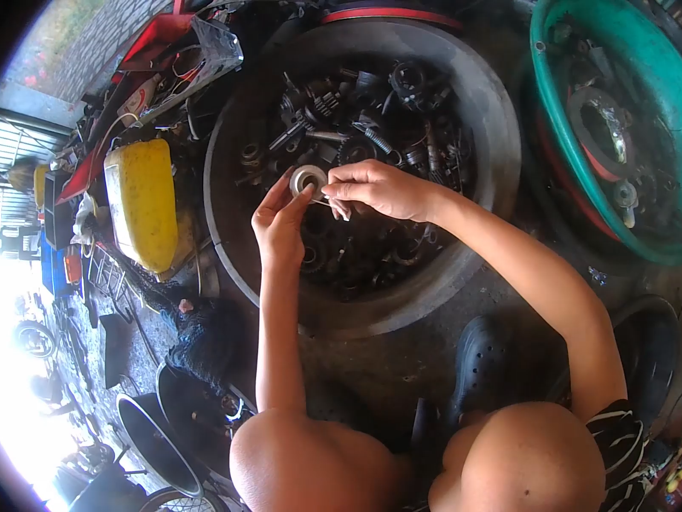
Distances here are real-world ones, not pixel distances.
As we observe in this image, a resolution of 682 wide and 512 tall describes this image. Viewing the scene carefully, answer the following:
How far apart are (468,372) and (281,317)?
1.037ft

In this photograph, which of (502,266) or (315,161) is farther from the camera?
(315,161)

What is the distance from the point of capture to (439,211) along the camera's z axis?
22.8 cm

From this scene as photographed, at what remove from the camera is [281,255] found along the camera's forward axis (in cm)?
28.7

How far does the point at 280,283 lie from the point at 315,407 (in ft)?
0.94

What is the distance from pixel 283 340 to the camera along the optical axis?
288 millimetres

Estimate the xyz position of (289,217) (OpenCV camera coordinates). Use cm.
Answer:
(-5.9, -4.4, 29.4)

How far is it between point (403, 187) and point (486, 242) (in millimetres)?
94

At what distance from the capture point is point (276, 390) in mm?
277

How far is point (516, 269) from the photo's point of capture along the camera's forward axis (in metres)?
0.21

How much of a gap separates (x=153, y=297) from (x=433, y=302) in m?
0.63

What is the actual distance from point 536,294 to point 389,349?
0.32 m

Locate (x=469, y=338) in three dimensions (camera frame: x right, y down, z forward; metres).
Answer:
(0.216, 0.142, 0.393)

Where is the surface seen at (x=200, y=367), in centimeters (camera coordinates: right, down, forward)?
(-26.7, 20.6, 40.9)

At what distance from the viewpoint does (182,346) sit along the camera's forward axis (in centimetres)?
43.7

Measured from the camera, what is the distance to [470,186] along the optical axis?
357 mm

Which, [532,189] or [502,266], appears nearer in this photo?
[502,266]

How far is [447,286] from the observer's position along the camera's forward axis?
268 mm

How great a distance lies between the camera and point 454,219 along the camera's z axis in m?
0.23

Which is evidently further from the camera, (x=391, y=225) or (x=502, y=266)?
(x=391, y=225)

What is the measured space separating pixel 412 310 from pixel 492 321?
0.20 m
